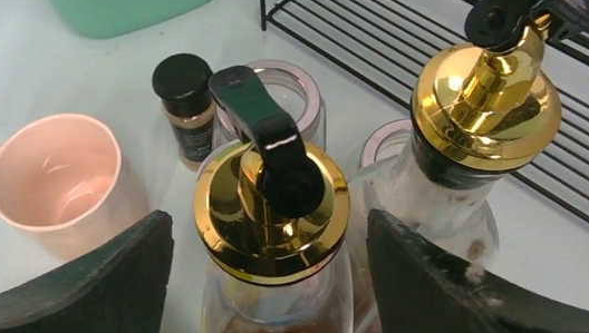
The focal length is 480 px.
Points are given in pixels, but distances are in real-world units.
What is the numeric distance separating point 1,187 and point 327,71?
28.8cm

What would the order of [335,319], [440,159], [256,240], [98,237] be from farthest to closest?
[98,237] → [335,319] → [440,159] → [256,240]

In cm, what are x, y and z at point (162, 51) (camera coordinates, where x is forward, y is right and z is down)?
(46.7, -13.1, -11.3)

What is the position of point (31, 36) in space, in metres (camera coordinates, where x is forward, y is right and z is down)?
(0.476, -0.270, -0.134)

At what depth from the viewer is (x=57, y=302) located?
0.076 meters

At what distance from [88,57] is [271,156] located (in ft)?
1.475

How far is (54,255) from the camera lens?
330 mm

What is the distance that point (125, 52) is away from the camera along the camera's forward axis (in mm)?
465

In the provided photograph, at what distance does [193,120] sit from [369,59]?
20.0 centimetres

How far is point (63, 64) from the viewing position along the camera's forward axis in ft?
1.504

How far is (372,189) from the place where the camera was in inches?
6.90

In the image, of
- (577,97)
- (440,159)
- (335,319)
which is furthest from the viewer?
(577,97)

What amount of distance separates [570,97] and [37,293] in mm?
468

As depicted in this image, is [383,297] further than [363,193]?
No

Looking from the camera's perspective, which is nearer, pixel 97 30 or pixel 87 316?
pixel 87 316

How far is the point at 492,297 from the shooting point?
0.083m

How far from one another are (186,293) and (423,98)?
0.282m

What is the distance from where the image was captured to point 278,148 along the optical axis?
7.4 centimetres

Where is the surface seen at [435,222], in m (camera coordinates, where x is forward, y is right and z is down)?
(0.155, 0.045, 0.018)

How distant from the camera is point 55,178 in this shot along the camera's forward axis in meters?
0.348

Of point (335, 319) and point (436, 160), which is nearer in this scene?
point (436, 160)

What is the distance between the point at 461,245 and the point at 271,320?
70 mm

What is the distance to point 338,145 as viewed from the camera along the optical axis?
41.6cm
